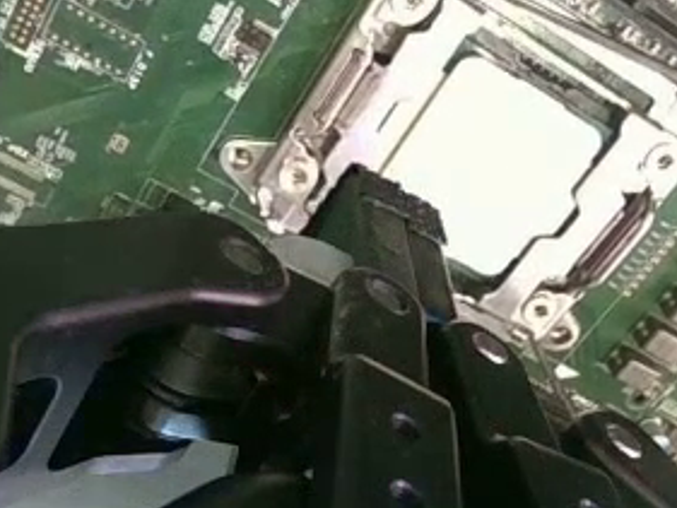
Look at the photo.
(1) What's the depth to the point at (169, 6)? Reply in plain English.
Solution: The camera is separated from the point at (169, 6) by 207 mm.
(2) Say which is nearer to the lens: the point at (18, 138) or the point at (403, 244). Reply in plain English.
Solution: Between the point at (403, 244) and the point at (18, 138), the nearer to the camera turns out to be the point at (403, 244).
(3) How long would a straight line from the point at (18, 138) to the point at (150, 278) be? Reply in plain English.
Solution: The vector from the point at (18, 138) to the point at (150, 278) has a length of 134 mm.
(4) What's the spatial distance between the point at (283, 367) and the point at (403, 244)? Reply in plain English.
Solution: Straight-line distance, the point at (283, 367) to the point at (403, 244): 43 mm.
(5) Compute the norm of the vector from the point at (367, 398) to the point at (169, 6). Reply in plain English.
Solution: From the point at (367, 398) to the point at (169, 6) it is 136 mm.
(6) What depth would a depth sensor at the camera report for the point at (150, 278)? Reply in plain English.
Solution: From where the picture was taken, the point at (150, 278) is about 102 mm away.
